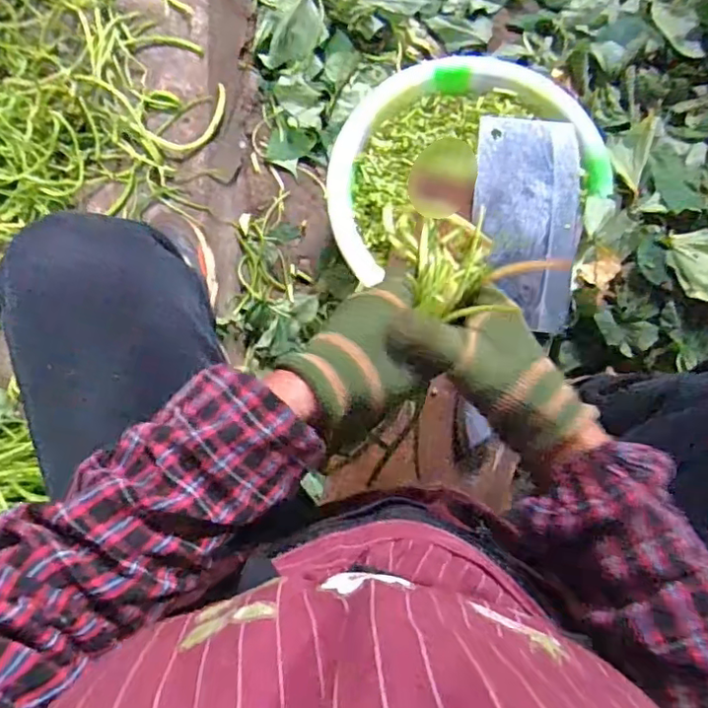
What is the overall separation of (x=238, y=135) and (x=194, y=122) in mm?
62

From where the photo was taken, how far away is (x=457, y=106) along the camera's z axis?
0.733 metres

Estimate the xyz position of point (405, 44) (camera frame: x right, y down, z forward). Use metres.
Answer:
(0.072, -0.429, 0.831)

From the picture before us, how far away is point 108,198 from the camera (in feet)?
2.527

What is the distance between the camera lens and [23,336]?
341 millimetres

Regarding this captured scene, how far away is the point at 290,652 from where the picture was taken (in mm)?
186

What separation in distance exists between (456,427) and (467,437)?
1.5 cm

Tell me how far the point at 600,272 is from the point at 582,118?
0.199 meters

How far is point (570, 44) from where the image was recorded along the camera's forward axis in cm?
79.1

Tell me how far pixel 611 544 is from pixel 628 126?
619 mm

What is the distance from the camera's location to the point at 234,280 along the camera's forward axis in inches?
31.58

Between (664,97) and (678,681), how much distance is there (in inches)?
27.31

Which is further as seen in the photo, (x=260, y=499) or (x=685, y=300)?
(x=685, y=300)

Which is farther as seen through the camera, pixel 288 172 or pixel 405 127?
pixel 288 172

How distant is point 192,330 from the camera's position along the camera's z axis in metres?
0.380

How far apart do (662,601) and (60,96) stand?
80.0cm

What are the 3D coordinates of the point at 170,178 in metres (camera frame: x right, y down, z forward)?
(-0.238, -0.227, 0.776)

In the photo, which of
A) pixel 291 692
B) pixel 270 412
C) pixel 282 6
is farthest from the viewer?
pixel 282 6

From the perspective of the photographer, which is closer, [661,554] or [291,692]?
[291,692]

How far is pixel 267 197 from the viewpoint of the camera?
819mm

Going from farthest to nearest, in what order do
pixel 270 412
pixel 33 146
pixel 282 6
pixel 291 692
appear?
pixel 282 6, pixel 33 146, pixel 270 412, pixel 291 692

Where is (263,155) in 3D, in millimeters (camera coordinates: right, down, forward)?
(-124, -272, 820)

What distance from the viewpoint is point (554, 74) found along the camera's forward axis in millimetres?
807
